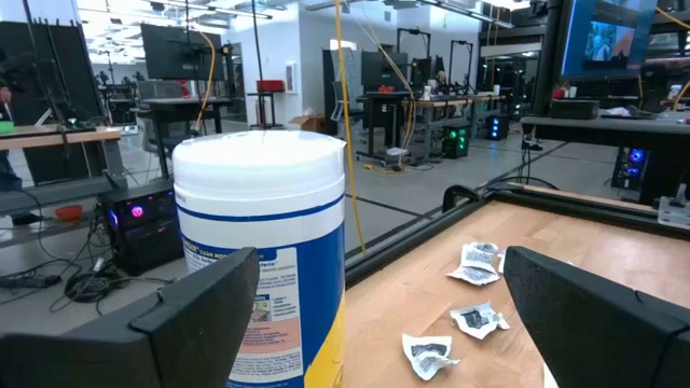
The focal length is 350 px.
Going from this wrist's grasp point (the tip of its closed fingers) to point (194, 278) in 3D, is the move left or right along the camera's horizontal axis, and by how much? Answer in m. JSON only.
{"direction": "left", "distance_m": 0.046}

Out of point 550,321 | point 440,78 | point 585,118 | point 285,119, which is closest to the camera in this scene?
point 550,321

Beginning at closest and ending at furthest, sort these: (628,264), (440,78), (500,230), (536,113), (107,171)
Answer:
(628,264)
(500,230)
(536,113)
(107,171)
(440,78)

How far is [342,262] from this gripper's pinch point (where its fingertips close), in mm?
120

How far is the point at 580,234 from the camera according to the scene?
1.951ft

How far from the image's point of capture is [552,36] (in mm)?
964

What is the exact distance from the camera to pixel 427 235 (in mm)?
570

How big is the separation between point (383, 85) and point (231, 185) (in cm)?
440.1

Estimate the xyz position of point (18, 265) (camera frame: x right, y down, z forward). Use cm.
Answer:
(-186.3, 38.7, 195.9)

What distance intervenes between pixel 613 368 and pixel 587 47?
48.93 inches

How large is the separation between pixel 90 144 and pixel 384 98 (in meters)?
3.15

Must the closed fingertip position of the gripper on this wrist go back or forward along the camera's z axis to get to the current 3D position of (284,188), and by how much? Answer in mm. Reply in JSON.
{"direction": "forward", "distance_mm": 70}

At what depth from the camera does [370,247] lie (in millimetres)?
2331

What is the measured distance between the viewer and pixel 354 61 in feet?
14.01

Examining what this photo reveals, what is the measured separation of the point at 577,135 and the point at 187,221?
1139 millimetres

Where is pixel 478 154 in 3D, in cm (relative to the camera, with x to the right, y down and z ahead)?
(192.7, -63.1, 514.8)

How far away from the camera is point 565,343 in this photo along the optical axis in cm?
8.1

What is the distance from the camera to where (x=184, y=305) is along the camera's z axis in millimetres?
69

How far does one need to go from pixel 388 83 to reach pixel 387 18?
5.728 feet

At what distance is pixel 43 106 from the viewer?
2261 mm

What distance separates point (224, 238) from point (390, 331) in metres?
0.24

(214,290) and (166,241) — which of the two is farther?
(166,241)

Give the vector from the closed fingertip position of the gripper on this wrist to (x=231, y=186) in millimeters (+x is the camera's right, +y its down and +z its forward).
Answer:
(-69, -24, 67)

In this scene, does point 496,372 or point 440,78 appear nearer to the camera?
point 496,372

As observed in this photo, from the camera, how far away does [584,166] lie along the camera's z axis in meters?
4.10

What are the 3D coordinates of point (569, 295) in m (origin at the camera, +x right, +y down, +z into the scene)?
(0.051, 0.022, 0.079)

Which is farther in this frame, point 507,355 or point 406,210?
point 406,210
